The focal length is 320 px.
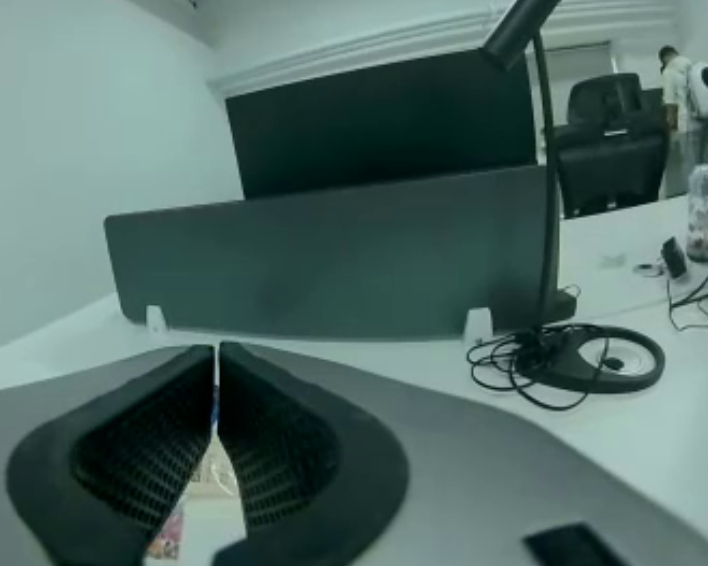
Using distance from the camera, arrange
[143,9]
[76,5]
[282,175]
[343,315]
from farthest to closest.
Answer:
[143,9] > [76,5] > [282,175] > [343,315]

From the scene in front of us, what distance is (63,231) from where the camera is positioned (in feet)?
3.695

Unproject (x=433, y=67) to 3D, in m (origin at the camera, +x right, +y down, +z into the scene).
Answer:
(0.174, -0.375, 0.541)

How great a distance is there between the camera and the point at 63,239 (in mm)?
1129

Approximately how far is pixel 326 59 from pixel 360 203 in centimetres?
291.2

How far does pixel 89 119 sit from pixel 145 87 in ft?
2.169

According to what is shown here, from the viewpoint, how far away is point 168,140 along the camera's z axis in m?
1.947

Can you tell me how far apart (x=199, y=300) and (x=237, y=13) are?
11.500ft

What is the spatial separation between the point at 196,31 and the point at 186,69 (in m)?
0.787

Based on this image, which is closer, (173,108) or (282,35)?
(173,108)

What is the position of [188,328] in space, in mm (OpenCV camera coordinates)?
(-319, 106, 609)

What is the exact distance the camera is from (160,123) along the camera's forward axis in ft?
6.040

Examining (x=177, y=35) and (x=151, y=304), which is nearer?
(x=151, y=304)

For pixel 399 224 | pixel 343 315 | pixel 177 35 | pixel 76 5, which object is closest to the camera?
pixel 399 224

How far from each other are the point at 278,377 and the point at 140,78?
8.110 ft

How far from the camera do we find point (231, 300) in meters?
0.558

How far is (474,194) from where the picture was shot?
0.467 m

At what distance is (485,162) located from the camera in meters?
0.616

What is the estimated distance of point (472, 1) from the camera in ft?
7.827

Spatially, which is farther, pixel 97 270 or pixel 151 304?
pixel 97 270

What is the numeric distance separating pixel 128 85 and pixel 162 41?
0.751m

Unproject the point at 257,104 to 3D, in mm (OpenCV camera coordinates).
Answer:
(-173, -349, 557)

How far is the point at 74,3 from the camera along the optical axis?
903 millimetres
